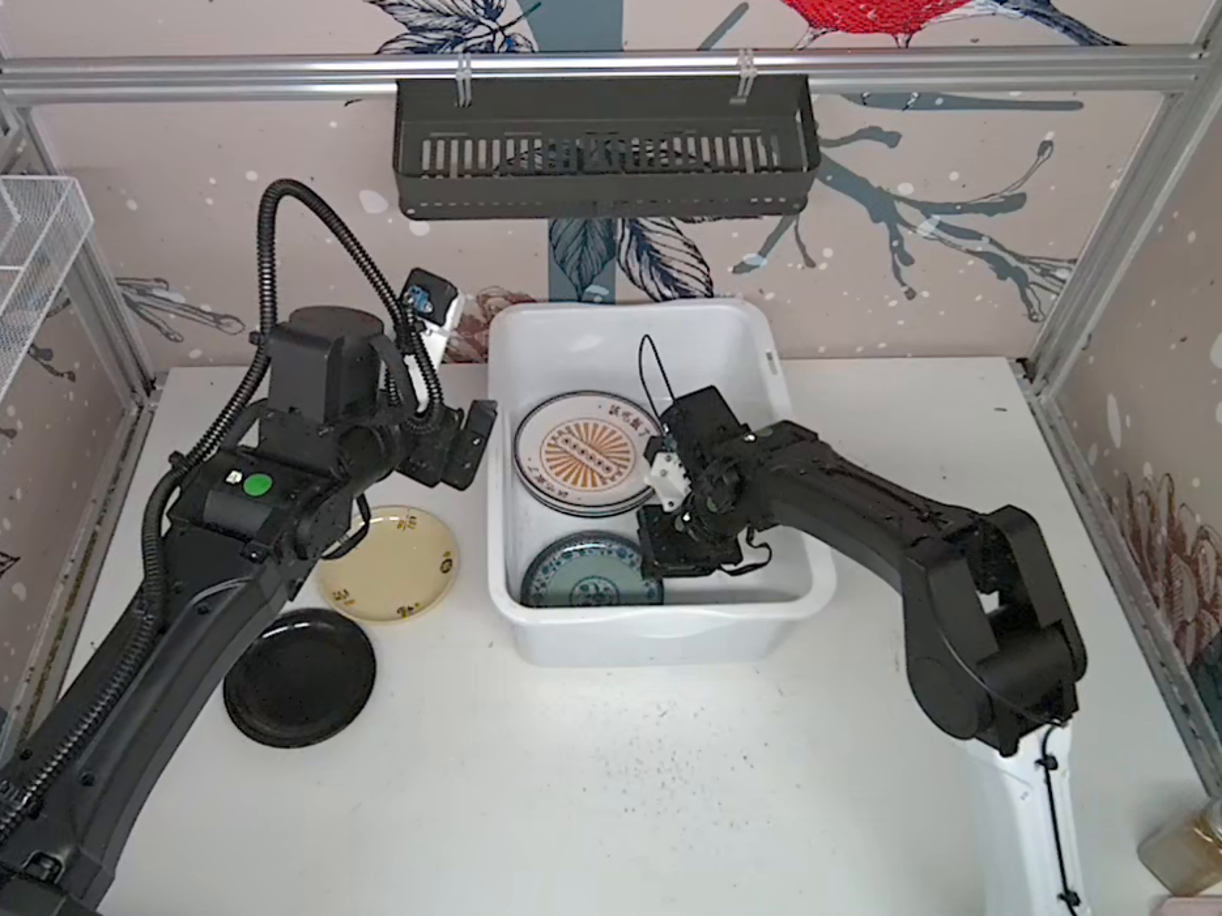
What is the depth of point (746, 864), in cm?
84.7
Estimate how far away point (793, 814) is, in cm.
87.4
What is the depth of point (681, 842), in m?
0.855
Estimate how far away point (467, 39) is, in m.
0.952
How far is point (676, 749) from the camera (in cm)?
91.4
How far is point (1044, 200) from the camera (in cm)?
107.9
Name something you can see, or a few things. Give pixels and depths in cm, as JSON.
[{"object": "black hanging wire basket", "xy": [516, 148], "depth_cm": 108.1}]
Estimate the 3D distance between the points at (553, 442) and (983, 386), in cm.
56.5
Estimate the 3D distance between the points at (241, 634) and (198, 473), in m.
0.103
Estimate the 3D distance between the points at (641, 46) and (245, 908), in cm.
89.5
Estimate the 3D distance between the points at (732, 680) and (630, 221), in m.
0.537
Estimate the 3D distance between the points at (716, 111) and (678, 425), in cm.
32.7
